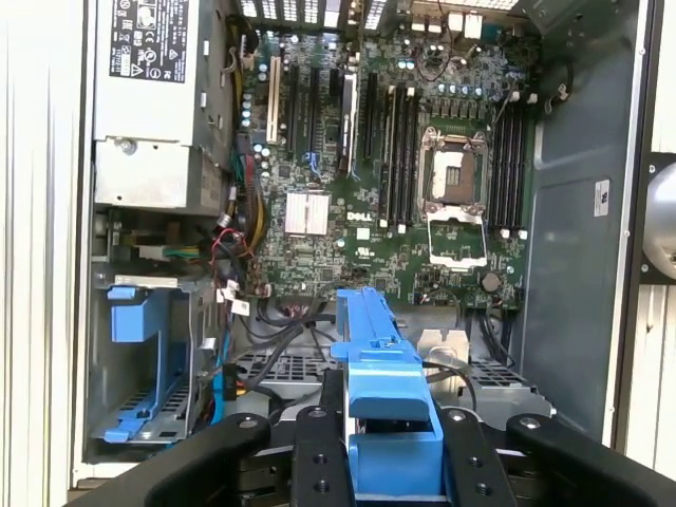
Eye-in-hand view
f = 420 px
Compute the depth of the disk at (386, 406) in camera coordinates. ~101 millimetres.
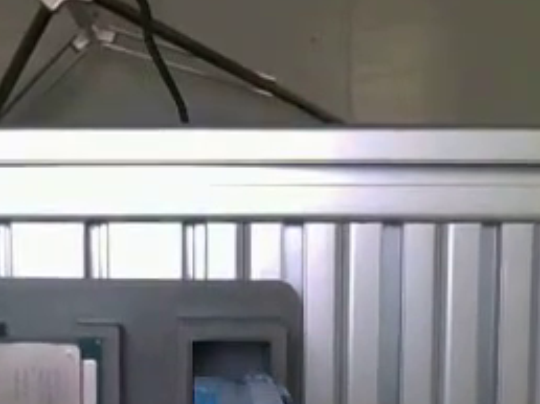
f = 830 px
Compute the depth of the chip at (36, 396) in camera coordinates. ~302 millimetres.
